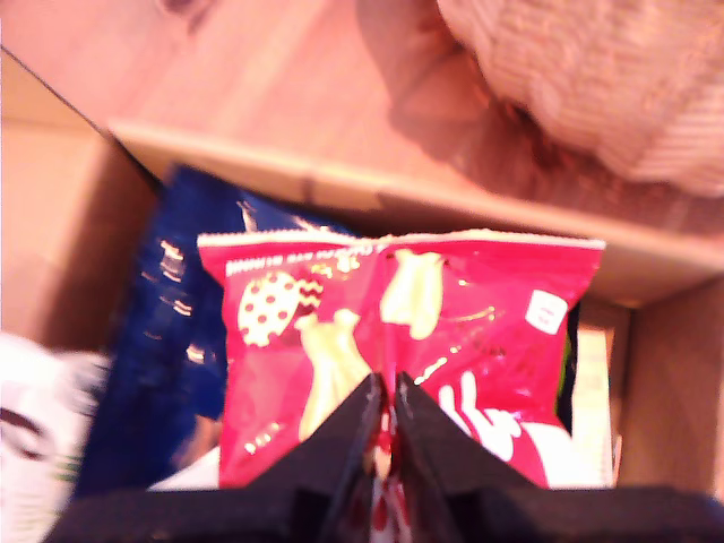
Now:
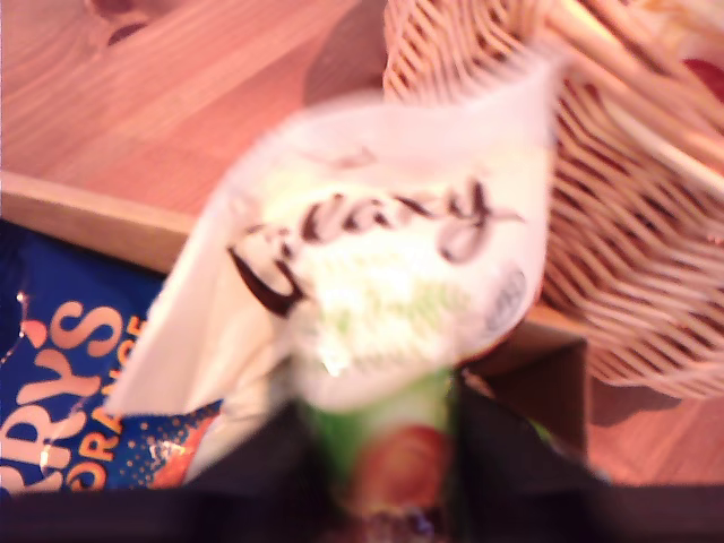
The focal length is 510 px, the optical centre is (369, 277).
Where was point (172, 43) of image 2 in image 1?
[237, 17]
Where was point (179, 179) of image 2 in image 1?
[282, 131]
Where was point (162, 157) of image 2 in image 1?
[263, 117]
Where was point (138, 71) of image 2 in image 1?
[219, 51]
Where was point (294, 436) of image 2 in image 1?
on the gripper
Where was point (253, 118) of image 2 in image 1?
[323, 59]
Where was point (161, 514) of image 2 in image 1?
on the gripper
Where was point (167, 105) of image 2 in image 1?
[252, 72]
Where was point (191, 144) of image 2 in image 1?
[282, 98]
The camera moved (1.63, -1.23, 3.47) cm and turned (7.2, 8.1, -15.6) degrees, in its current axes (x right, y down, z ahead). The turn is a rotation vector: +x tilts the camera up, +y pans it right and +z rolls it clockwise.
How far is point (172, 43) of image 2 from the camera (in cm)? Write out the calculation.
Match in image 1: (237, 17)
Lens distortion: small
With the camera's turn undone = (237, 17) rotated by (-7.2, -8.1, 15.6) degrees = (234, 51)
Shift in x = 234 - 172 = 62 px
Pixels from centre = 234 - 369 = -135 px
Depth = (focal length * move right - pixels from centre * move ahead) / shift = (510 * 1.63 - (-135) * 3.47) / 62 = (831.3 - (-468.45)) / 62 = 1299.75 / 62 = 21.0 cm
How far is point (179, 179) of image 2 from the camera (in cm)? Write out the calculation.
Match in image 1: (282, 131)
Lens distortion: small
With the camera's turn undone = (282, 131) rotated by (-7.2, -8.1, 15.6) degrees = (245, 167)
Shift in x = 245 - 179 = 66 px
Pixels from centre = 245 - 369 = -124 px
Depth = (focal length * move right - pixels from centre * move ahead) / shift = (510 * 1.63 - (-124) * 3.47) / 66 = (831.3 - (-430.28)) / 66 = 1261.58 / 66 = 19.1 cm
